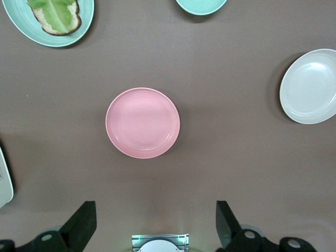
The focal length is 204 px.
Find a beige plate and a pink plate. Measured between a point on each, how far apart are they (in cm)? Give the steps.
Beige plate: at (309, 87), depth ≈ 55.2 cm
Pink plate: at (143, 123), depth ≈ 56.9 cm
Gap in the image plane ≈ 46.8 cm
Depth gap = 56.9 - 55.2 = 1.7 cm
Distance = √(gap in the image plane² + depth gap²) = √(46.8² + 1.7²) = 46.8 cm
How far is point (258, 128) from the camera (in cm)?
58.9
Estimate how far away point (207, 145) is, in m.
0.599
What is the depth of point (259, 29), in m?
0.509
